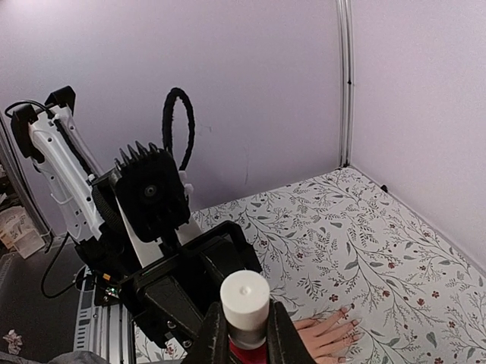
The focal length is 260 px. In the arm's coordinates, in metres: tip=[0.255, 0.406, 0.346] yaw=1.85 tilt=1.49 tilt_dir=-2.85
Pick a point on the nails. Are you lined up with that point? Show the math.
Nails: pixel (351, 324)
Spot straight below the gripper: (247, 313)
Offset right in the picture ≈ 0.135 m
Offset up in the picture ≈ 0.136 m, after correcting for the viewing angle (in raw pixels, the point is below the landing spot)
Picture right, in the arm's axes = (cos(yaw), sin(yaw)) = (cos(1.85), sin(1.85)) = (-0.276, 0.961)
Picture up, in the arm's axes = (-sin(yaw), cos(yaw)) = (-0.961, -0.276)
Move = offset right × picture right + offset up × picture up = 0.135 × (-0.276, 0.961) + 0.136 × (-0.961, -0.276) = (-0.168, 0.092) m
New position = tip + move = (0.255, 0.406) + (-0.168, 0.092) = (0.087, 0.498) m
Distance to move = √((-0.168)² + 0.092²) = 0.192 m
Lined up (within 0.02 m)? 0.192 ≥ 0.02, so no
